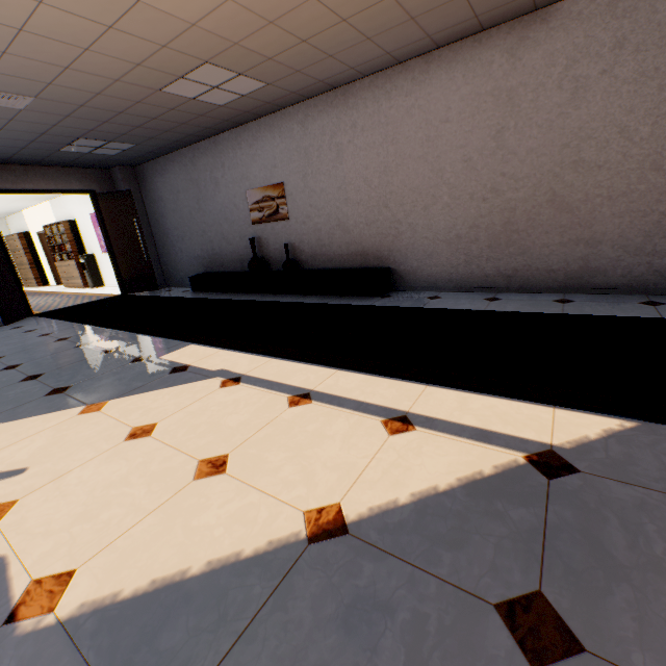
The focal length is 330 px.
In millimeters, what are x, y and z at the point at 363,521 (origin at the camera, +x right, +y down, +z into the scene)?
(125, 771, 1359)

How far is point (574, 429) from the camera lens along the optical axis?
174 centimetres

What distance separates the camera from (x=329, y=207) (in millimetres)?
5590

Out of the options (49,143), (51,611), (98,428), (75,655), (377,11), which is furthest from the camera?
(49,143)

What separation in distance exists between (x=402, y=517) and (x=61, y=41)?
4.69 metres

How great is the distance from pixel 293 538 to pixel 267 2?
13.0ft

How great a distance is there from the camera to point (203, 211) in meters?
7.36

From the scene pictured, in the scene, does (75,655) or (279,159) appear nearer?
(75,655)

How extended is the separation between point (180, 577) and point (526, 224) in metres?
4.73

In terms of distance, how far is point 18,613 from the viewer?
1170 millimetres

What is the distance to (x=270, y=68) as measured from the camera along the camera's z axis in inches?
158

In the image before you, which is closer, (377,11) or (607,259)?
(377,11)

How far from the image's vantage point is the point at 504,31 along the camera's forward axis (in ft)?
12.1

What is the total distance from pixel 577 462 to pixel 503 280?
11.3ft

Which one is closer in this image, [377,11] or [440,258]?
[377,11]

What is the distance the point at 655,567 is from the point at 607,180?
3.99 metres

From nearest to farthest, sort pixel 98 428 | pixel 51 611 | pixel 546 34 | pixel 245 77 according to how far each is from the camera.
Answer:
pixel 51 611
pixel 98 428
pixel 546 34
pixel 245 77

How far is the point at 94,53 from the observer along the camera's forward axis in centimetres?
329

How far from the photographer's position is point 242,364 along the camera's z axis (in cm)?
313

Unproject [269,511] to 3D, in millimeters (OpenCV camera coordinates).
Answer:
(-282, 786, 1466)

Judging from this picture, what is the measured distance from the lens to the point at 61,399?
2865mm

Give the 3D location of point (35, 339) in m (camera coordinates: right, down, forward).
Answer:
(-4.51, 0.10, 5.06)

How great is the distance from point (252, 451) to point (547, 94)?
15.3ft
